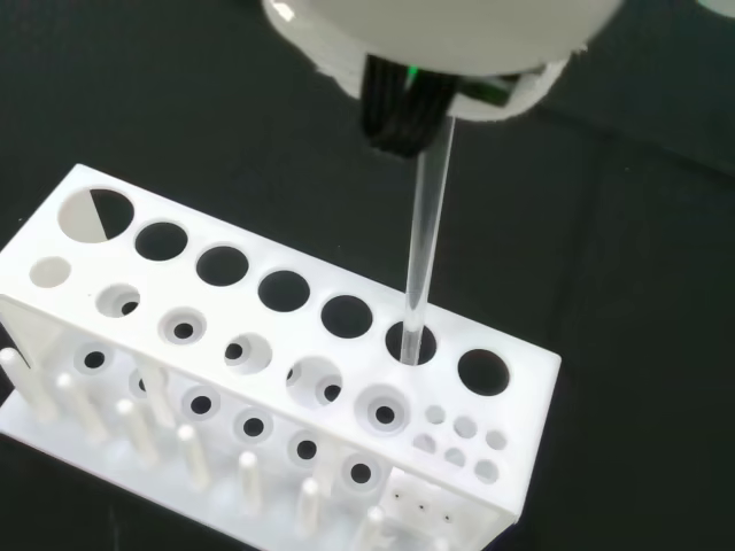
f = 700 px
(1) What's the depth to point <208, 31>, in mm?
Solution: 513mm
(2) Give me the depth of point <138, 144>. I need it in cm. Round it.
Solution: 45cm
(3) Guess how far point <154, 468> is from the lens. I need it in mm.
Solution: 340mm
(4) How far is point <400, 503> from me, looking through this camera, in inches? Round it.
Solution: 13in
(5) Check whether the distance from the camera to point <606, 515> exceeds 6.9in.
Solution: Yes
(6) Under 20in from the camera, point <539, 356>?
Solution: Yes
